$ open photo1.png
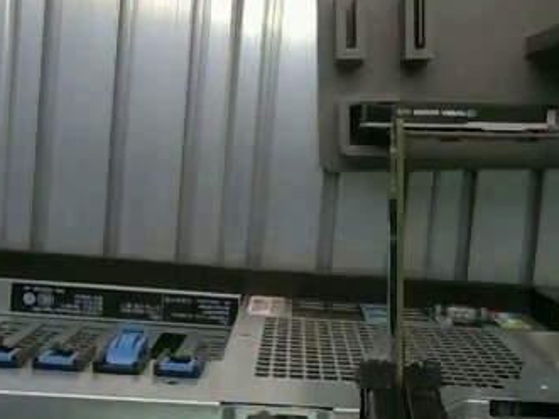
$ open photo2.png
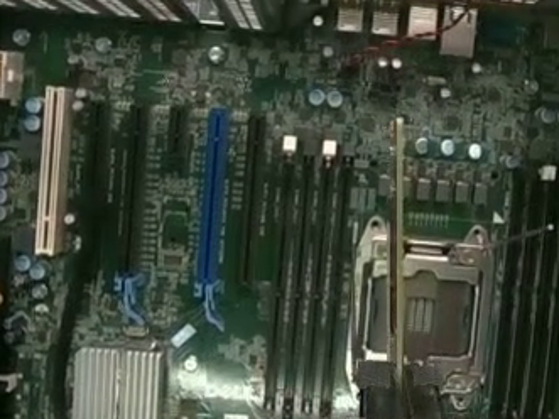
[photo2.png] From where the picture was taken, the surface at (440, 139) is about 35.1 centimetres away.
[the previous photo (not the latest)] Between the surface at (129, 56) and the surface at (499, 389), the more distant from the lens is the surface at (129, 56).
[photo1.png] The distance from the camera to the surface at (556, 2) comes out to 35.4 centimetres.
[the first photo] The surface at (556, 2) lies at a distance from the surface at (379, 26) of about 10.2 centimetres.
